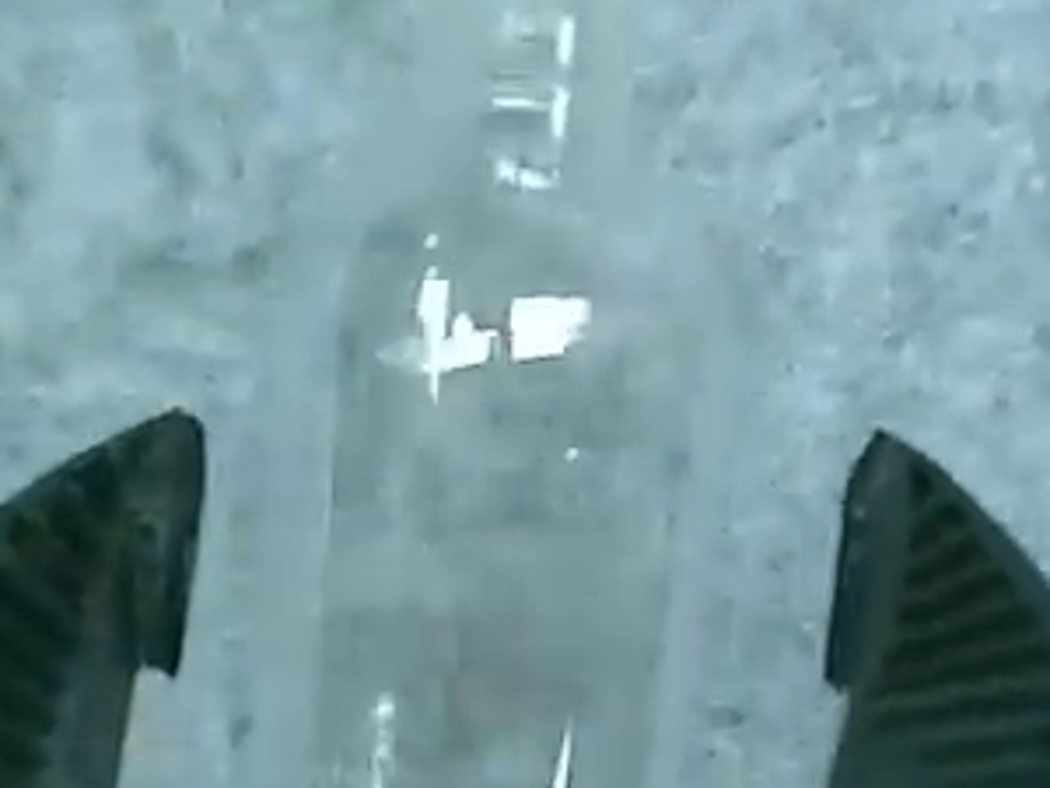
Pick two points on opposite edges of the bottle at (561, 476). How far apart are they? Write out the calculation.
Real size ≈ 4.1 cm
Endpoints: (330, 463), (711, 486)
Size in pixels = √((711 - 330)² + (486 - 463)²) = 382 px
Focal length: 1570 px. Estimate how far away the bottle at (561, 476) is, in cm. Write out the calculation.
Distance = focal length · real size / size in pixels = 1570 · 4.1 / 382 = 16.9 cm
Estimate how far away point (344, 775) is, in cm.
18.0
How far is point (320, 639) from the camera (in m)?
0.175
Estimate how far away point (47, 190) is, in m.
0.159
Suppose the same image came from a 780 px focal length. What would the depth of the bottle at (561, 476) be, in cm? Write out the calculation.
Distance = focal length · real size / size in pixels = 780 · 4.1 / 382 = 8.4 cm
